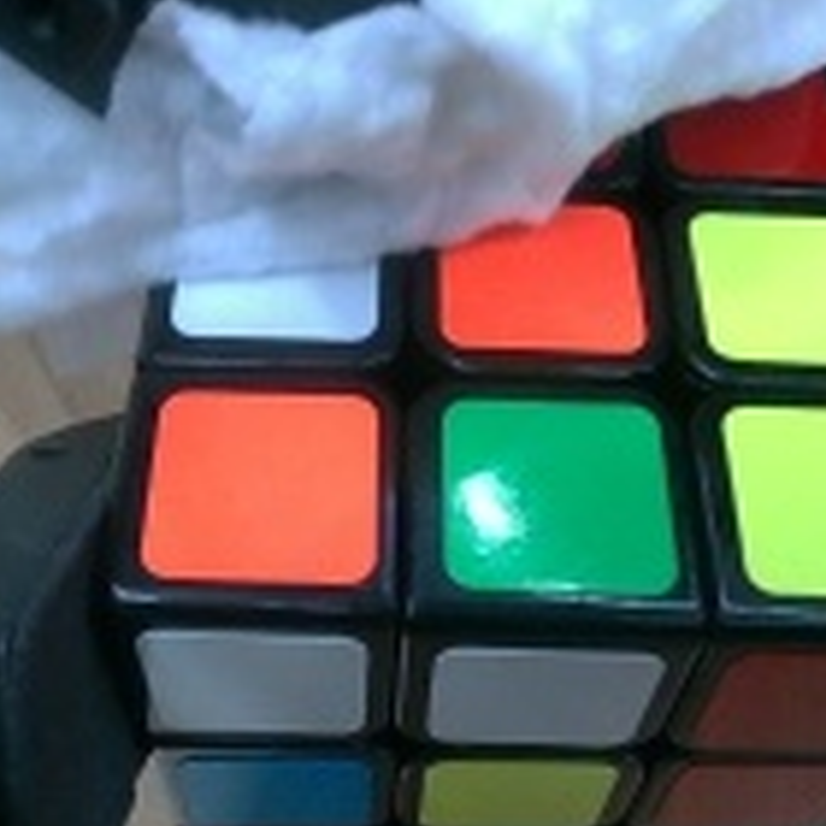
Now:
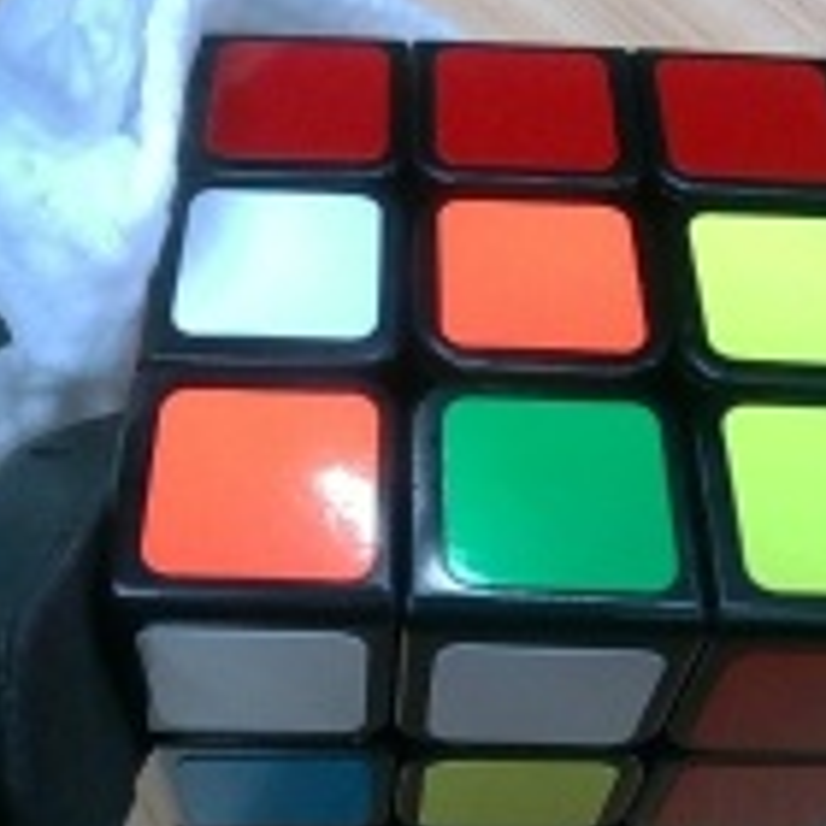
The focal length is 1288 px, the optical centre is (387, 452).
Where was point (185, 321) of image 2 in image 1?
moved
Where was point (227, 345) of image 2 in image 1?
moved
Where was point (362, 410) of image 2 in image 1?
moved
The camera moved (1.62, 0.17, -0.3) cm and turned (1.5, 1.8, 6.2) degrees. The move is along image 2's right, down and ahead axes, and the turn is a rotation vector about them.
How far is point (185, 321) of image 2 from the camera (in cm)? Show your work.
Same point in image 1: it moved, so can't triangulate
Depth ~ 8.1 cm
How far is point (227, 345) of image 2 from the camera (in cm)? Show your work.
Same point in image 1: it moved, so can't triangulate
Depth ~ 8.0 cm
